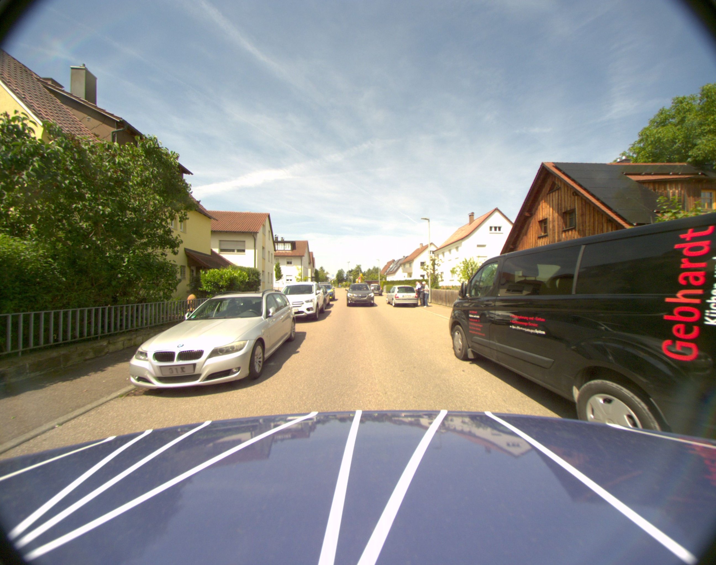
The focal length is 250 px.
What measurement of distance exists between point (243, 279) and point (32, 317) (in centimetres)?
831

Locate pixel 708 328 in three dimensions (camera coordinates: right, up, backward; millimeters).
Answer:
(2147, -266, -1547)

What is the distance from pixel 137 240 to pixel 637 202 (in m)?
21.6

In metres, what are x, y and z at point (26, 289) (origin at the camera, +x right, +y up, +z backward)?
(-5.55, -0.07, -4.19)

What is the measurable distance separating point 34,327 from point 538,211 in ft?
78.7

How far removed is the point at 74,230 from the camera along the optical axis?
5351mm

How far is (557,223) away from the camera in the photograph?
1669 centimetres

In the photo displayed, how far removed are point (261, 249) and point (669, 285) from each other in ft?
92.3

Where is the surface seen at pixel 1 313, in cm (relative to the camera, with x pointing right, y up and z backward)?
(-552, -43, -387)

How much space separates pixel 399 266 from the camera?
221 ft

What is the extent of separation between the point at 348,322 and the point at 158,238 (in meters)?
7.25

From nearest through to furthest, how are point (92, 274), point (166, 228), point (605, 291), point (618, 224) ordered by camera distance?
point (605, 291) < point (92, 274) < point (166, 228) < point (618, 224)

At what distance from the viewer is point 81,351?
5010mm

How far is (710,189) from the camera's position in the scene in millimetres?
12767

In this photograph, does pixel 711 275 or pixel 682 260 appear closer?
pixel 711 275

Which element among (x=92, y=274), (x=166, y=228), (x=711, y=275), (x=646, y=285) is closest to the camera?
(x=711, y=275)

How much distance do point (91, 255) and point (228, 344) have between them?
587 centimetres

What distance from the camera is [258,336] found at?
4445 mm

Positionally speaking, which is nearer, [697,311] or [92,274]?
[697,311]

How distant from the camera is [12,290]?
4.08 meters

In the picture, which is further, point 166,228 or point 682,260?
point 166,228

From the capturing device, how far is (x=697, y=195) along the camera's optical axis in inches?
501

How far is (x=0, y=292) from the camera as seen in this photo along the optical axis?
388cm
